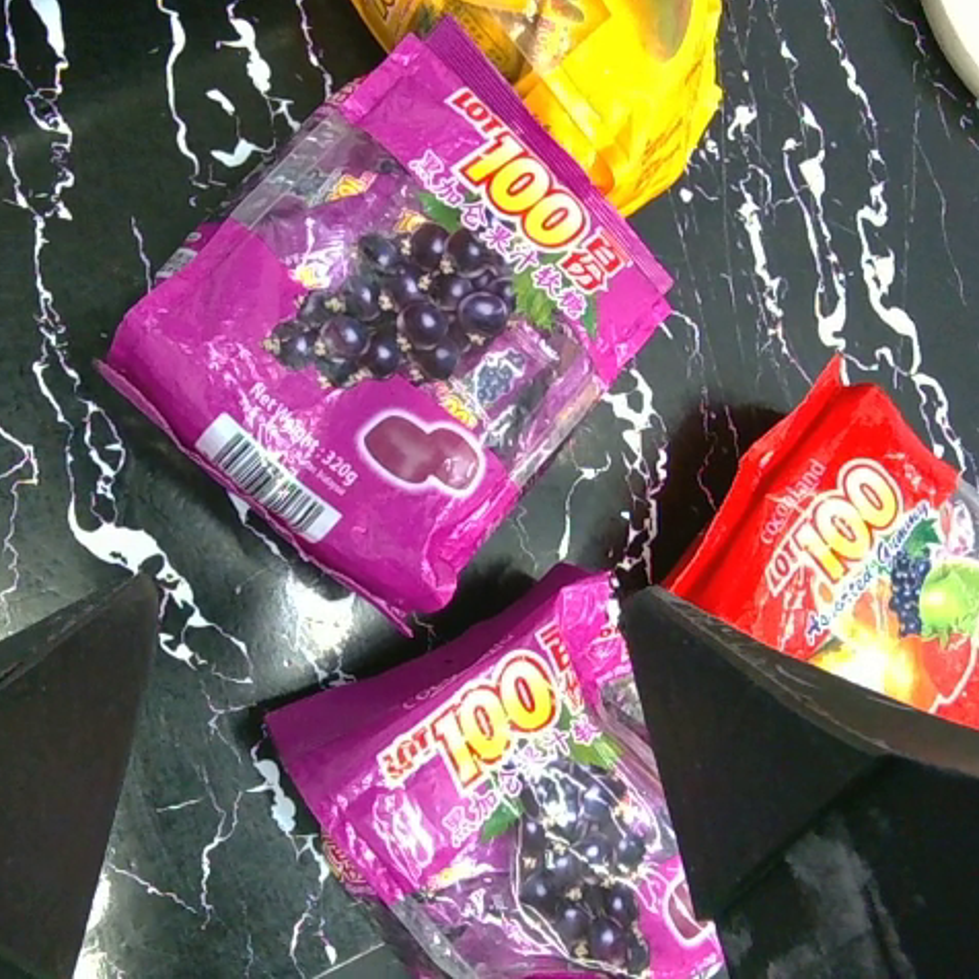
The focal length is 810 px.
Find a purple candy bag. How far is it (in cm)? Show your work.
Position in the image: (373, 350)
Endpoints: (254, 181), (559, 445)
Span in pixels = √((559 − 254)² + (445 − 181)²) = 403 px
True span ≈ 12.5 cm
Depth = focal length × true span ÷ span in pixels = 810 × 12.5 ÷ 403 = 25.1 cm
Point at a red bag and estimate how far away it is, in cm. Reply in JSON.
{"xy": [848, 552], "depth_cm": 32.2}
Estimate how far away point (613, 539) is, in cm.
34.6
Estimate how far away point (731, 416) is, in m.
0.370
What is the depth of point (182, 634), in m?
0.286
